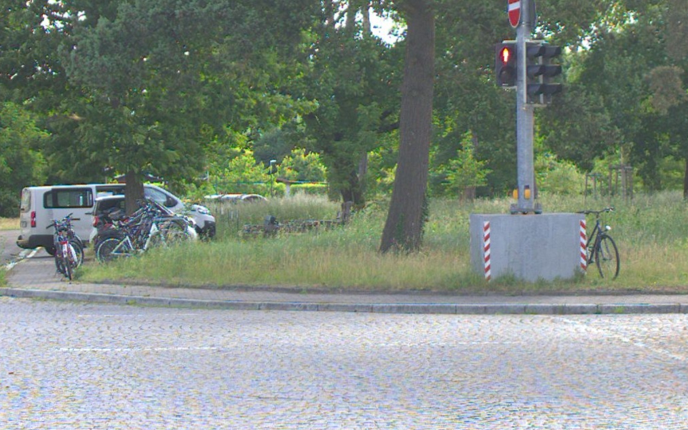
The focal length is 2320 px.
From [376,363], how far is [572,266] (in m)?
12.2

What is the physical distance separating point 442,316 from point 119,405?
1045 cm

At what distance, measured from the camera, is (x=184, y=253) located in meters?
38.9

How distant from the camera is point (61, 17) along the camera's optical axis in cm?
5115

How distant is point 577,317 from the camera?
26.3m

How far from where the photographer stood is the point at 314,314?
2791 centimetres

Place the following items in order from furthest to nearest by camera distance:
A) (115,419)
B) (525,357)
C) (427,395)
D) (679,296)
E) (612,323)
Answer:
(679,296)
(612,323)
(525,357)
(427,395)
(115,419)

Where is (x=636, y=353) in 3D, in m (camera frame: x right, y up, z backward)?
(2.65, -1.25, -21.22)

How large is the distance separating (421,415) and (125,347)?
730 centimetres

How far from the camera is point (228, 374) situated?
19.2 metres

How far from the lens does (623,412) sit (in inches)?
629

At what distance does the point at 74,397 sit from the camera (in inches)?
670

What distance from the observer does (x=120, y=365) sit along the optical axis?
20001 mm

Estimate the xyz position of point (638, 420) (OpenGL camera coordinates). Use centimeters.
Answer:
(195, -135, -1546)

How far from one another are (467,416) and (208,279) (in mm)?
20065

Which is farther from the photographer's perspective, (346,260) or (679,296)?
(346,260)

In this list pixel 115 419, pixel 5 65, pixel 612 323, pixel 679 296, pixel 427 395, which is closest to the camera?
pixel 115 419

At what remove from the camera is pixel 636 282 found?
31706 mm

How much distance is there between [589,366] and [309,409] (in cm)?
444

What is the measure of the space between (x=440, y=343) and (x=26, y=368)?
465cm

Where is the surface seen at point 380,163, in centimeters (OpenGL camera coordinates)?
(112, 160, -7262)

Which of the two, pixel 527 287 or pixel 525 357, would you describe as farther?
pixel 527 287

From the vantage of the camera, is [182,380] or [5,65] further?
[5,65]
